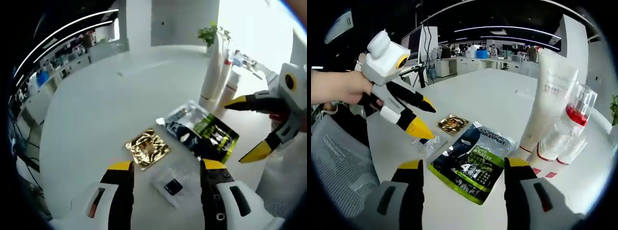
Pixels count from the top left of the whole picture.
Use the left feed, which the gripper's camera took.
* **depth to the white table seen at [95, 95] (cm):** 29
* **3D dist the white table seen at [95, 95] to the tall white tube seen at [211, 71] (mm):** 352
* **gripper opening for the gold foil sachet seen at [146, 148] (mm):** 63
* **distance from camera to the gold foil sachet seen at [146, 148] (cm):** 18
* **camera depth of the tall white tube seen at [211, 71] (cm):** 17
